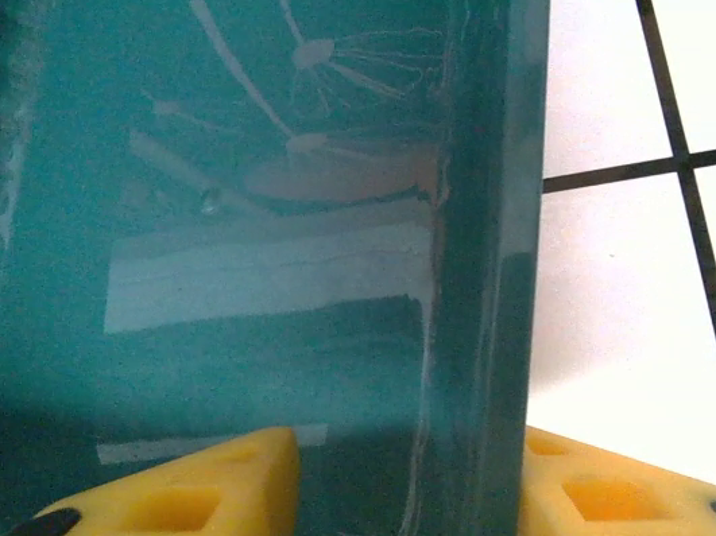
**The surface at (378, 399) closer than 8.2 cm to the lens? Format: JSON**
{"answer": false}

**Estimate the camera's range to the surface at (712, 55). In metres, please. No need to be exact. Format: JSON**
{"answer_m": 0.13}

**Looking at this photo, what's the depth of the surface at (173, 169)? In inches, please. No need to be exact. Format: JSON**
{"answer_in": 6}

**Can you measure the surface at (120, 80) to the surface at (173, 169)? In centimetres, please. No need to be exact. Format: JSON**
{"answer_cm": 4}

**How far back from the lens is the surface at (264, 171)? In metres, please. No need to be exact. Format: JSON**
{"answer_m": 0.15}

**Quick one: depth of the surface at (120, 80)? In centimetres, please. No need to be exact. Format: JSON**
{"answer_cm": 17}

